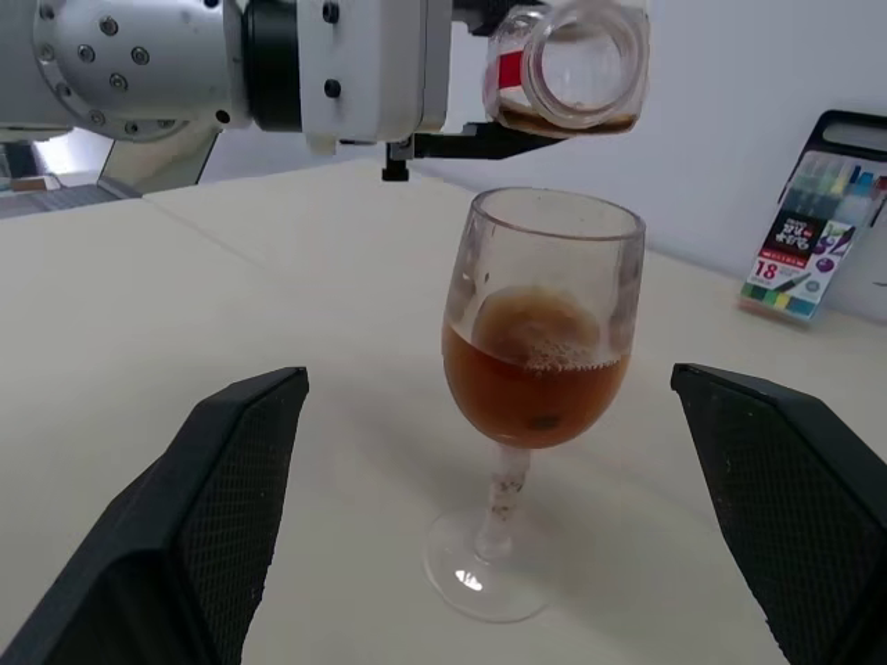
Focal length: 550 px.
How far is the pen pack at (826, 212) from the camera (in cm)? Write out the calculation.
Physical span: about 20.2 cm
Edges: (777, 312), (875, 116)
Span in the image = sqrt((875 - 777)^2 + (312 - 116)^2) = 219 px
Distance = focal length * physical span / span in the image = 550 * 20.2 / 219 = 50.7 cm
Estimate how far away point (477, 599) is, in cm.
23.7
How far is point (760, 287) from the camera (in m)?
0.526
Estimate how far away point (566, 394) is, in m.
0.180
